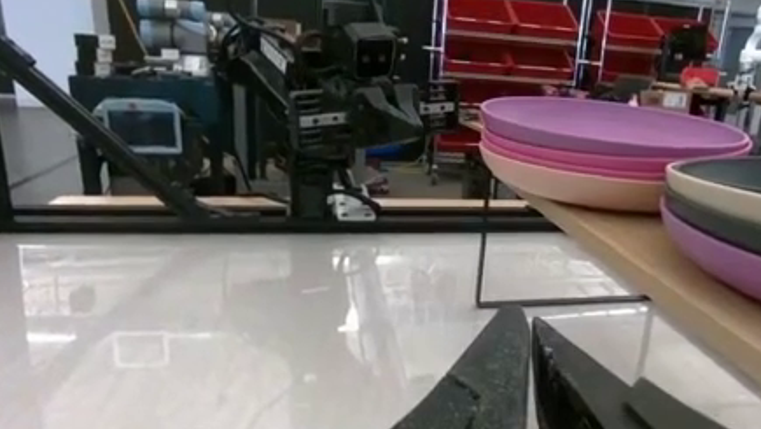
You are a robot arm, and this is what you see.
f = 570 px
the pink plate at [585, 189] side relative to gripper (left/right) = right
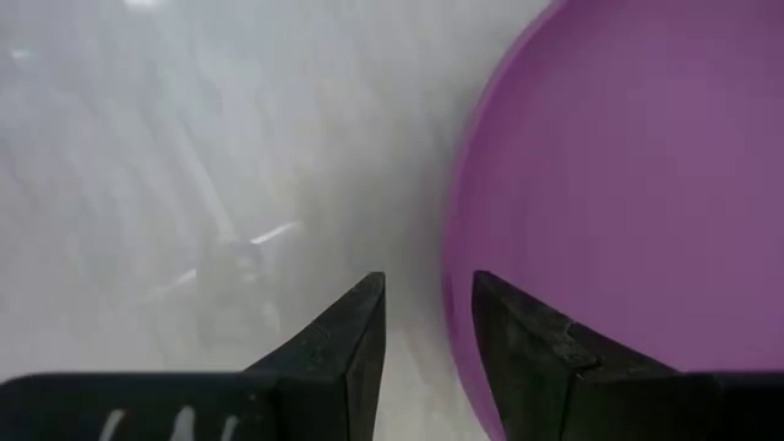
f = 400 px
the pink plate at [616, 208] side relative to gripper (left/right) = right
